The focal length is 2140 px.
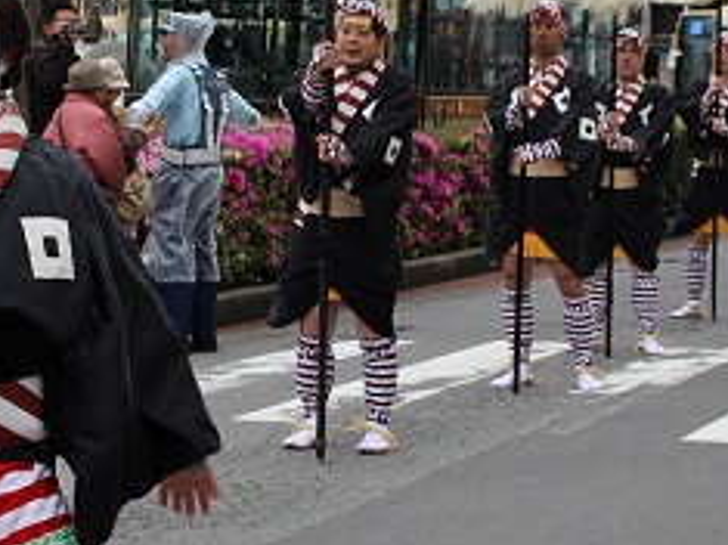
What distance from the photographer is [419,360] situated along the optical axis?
42.1 feet

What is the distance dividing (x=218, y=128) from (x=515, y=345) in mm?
2535

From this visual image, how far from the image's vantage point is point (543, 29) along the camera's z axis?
11685 mm

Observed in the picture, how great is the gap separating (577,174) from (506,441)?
2.24 m

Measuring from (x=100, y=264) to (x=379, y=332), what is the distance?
5463 millimetres

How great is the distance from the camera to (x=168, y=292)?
12.6 metres

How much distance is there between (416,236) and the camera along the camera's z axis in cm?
1802

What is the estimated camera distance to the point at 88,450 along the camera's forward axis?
12.8 ft

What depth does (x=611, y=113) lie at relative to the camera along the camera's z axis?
12.4m

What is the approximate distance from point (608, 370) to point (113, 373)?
28.3ft

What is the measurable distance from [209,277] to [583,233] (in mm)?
2440

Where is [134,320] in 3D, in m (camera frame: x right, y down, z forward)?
(-0.44, 0.09, 4.09)

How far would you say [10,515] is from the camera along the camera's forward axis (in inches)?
155

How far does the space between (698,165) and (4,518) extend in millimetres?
12288

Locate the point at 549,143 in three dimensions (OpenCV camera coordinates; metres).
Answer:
(1.01, -0.69, 11.54)

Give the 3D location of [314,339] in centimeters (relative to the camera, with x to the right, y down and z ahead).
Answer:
(-22, 29, 948)

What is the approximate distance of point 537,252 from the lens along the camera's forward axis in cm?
1166

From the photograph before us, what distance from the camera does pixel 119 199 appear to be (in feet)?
37.0
